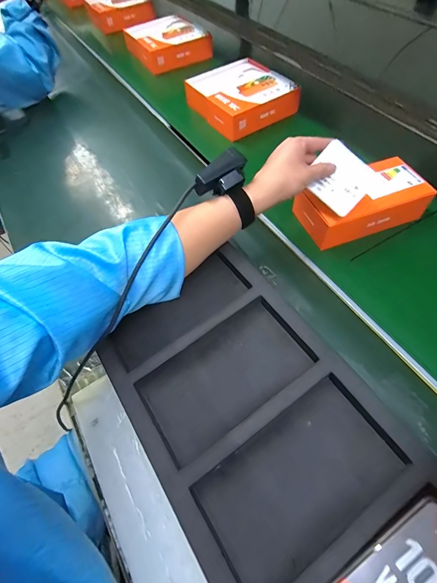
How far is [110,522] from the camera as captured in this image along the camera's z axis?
33.2 cm

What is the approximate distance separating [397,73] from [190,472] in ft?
5.036

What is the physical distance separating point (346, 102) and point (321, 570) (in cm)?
122.1

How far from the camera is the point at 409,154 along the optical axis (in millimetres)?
1015

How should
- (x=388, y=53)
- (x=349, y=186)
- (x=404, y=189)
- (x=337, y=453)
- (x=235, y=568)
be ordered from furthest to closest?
(x=388, y=53), (x=404, y=189), (x=349, y=186), (x=337, y=453), (x=235, y=568)

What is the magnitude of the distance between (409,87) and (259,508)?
152.1 cm

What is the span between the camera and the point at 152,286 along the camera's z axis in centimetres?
35.1

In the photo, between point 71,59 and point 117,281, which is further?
point 71,59

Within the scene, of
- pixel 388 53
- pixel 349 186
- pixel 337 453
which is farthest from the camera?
pixel 388 53

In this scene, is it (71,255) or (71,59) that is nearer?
(71,255)

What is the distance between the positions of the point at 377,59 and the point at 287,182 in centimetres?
126.6

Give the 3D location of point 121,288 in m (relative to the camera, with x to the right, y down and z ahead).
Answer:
(-0.106, -0.004, 0.332)

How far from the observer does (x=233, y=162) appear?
0.370 meters

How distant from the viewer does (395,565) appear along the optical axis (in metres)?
0.246

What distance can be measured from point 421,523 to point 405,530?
1.5 centimetres

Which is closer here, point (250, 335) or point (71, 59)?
point (250, 335)

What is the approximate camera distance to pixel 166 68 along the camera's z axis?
2.729 feet

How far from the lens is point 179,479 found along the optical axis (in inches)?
11.23

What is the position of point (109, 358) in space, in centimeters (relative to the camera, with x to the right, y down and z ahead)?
(-12.6, 7.7, 35.0)

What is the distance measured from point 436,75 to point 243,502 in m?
1.523

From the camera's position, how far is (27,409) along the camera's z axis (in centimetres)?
107.4

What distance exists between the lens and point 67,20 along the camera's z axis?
1173 millimetres

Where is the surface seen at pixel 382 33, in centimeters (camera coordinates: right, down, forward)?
(66.0, -103.8, 120.9)
